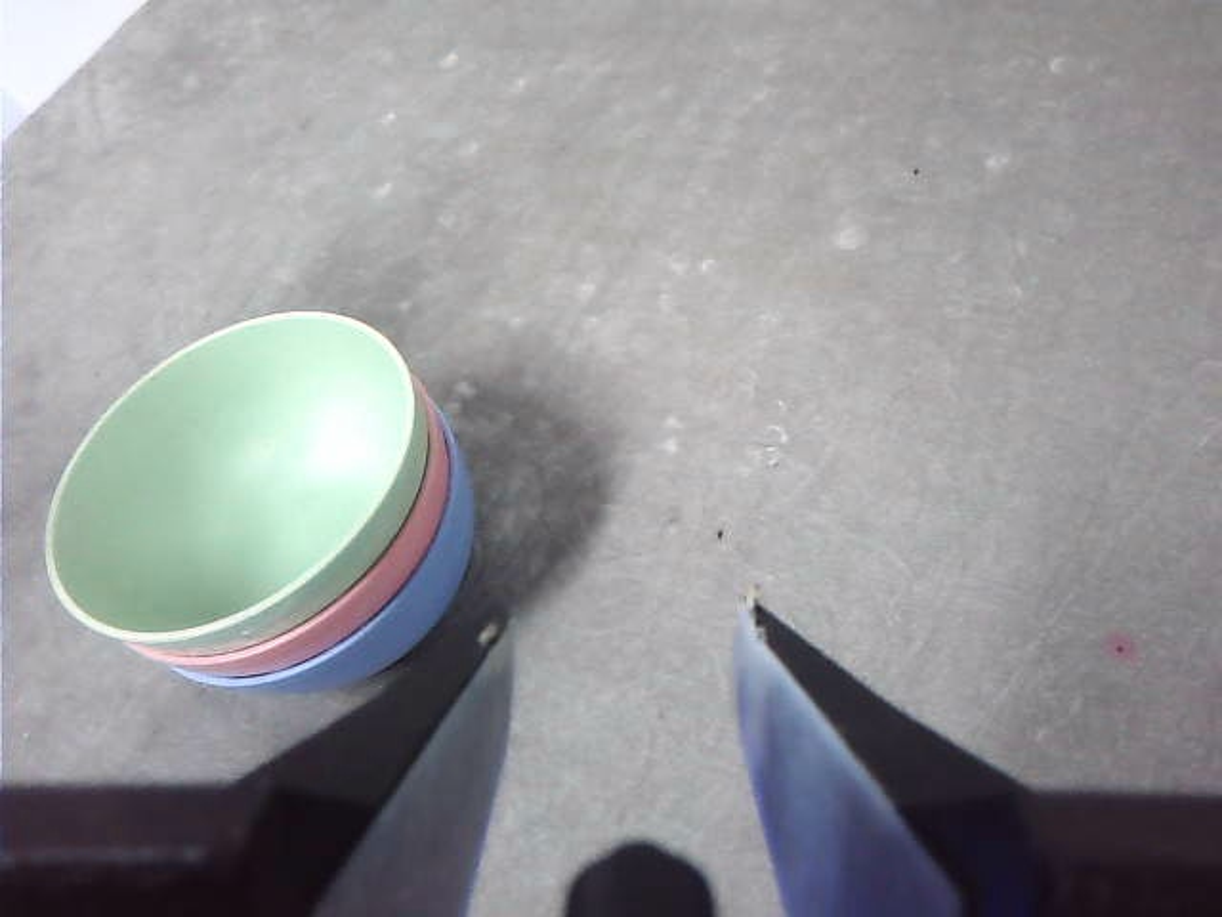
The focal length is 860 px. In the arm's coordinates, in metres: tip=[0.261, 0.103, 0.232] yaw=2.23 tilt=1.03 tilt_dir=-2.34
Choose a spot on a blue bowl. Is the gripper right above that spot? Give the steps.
Blue bowl: pixel (392, 640)
Spot straight below the gripper: (754, 898)
Error right in the image ≈ -0.130 m
Error up in the image ≈ 0.084 m
Image right, in the arm's axes = (cos(yaw), sin(yaw)) = (cos(2.23), sin(2.23)) = (-0.612, 0.790)
Image up, in the arm's axes = (-sin(yaw), cos(yaw)) = (-0.790, -0.612)
Move = error right × image right + error up × image up = -0.130 × (-0.612, 0.790) + 0.084 × (-0.790, -0.612) = (0.013, -0.154) m
New position = tip + move = (0.261, 0.103) + (0.013, -0.154) = (0.274, -0.051) m
Distance to move = √(0.013² + (-0.154)²) = 0.155 m
Lined up (within 0.02 m)? 0.155 ≥ 0.02, so no
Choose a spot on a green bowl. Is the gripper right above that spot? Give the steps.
Green bowl: pixel (239, 480)
Spot straight below the gripper: (754, 898)
Error right in the image ≈ -0.219 m
Error up in the image ≈ 0.171 m
Image right, in the arm's axes = (cos(yaw), sin(yaw)) = (cos(2.23), sin(2.23)) = (-0.612, 0.790)
Image up, in the arm's axes = (-sin(yaw), cos(yaw)) = (-0.790, -0.612)
Move = error right × image right + error up × image up = -0.219 × (-0.612, 0.790) + 0.171 × (-0.790, -0.612) = (-0.001, -0.278) m
New position = tip + move = (0.261, 0.103) + (-0.001, -0.278) = (0.260, -0.175) m
Distance to move = √((-0.001)² + (-0.278)²) = 0.278 m
Lined up (within 0.02 m)? 0.278 ≥ 0.02, so no
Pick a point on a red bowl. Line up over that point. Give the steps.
Red bowl: pixel (384, 583)
Spot straight below the gripper: (754, 898)
Error right in the image ≈ -0.121 m
Error up in the image ≈ 0.092 m
Image right, in the arm's axes = (cos(yaw), sin(yaw)) = (cos(2.23), sin(2.23)) = (-0.612, 0.790)
Image up, in the arm's axes = (-sin(yaw), cos(yaw)) = (-0.790, -0.612)
Move = error right × image right + error up × image up = -0.121 × (-0.612, 0.790) + 0.092 × (-0.790, -0.612) = (0.001, -0.152) m
New position = tip + move = (0.261, 0.103) + (0.001, -0.152) = (0.262, -0.049) m
Distance to move = √(0.001² + (-0.152)²) = 0.152 m
Lined up to begin with (within 0.02 m)? 0.152 ≥ 0.02, so no
